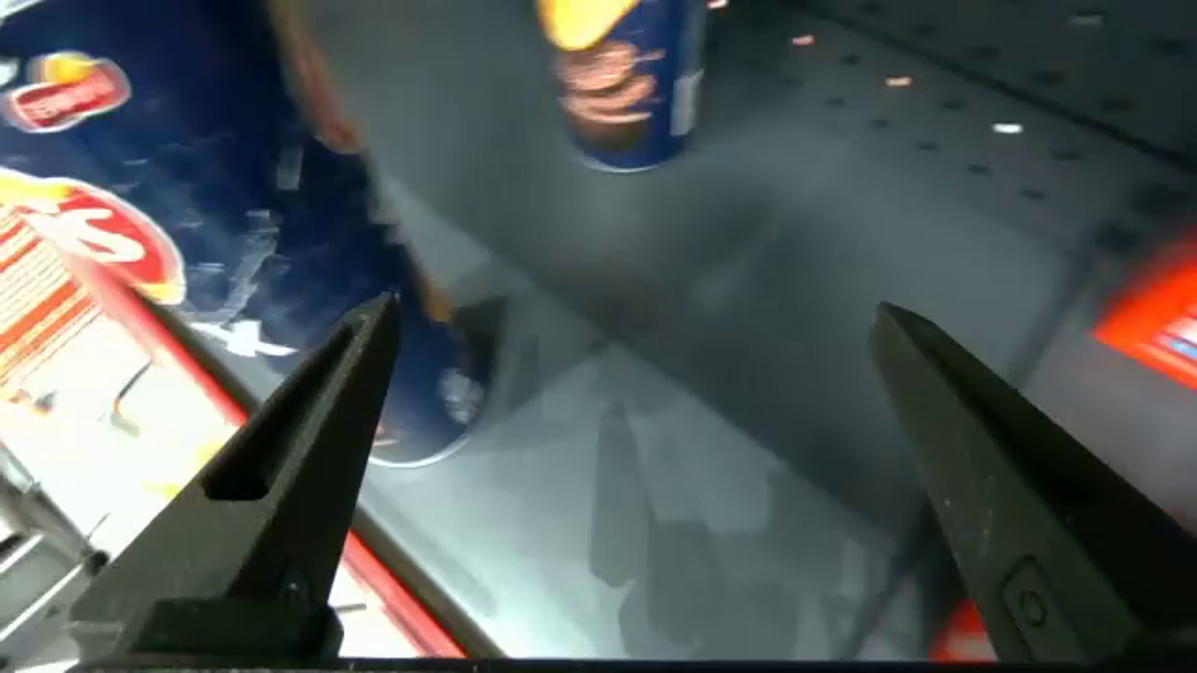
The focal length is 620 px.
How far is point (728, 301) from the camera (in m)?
0.292
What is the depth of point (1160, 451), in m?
0.241
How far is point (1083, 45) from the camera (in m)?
0.219
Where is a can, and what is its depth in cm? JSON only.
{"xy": [625, 40], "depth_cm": 26.2}
